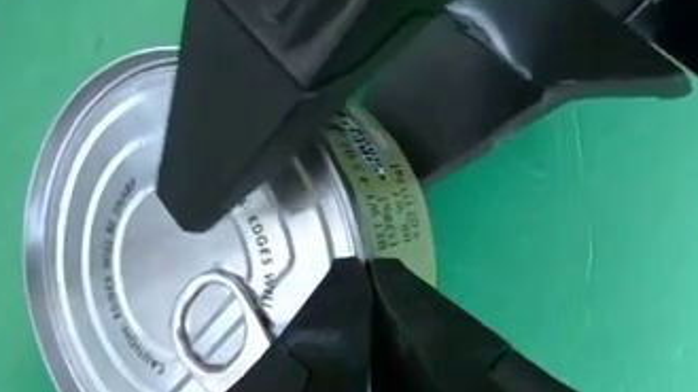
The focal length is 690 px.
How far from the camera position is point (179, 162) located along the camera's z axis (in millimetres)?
108

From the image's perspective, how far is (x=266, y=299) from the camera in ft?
0.370

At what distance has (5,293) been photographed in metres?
0.170

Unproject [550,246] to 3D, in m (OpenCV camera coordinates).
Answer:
(0.060, 0.015, 0.213)

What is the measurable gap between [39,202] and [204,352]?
48mm

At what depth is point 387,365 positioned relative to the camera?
83 millimetres

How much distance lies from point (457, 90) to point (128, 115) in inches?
2.69

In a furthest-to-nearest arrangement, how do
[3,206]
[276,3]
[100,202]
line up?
[3,206] → [100,202] → [276,3]

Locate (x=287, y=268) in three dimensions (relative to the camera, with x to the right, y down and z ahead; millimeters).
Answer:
(-10, 12, 112)

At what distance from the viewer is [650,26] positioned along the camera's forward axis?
146mm

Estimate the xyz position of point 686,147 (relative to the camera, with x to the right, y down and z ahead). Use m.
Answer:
(0.108, -0.016, 0.231)

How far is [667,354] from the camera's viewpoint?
218mm

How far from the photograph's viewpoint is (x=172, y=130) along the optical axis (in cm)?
10.7

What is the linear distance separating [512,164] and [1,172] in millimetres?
147

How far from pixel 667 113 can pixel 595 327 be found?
75 mm

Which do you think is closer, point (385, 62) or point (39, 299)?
point (385, 62)

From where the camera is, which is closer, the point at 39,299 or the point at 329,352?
the point at 329,352

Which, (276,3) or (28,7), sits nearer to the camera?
(276,3)

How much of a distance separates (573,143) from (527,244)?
0.037 metres

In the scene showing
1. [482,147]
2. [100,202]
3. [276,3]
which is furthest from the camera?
[482,147]

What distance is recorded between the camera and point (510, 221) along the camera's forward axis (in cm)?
21.1

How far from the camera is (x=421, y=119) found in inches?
5.86
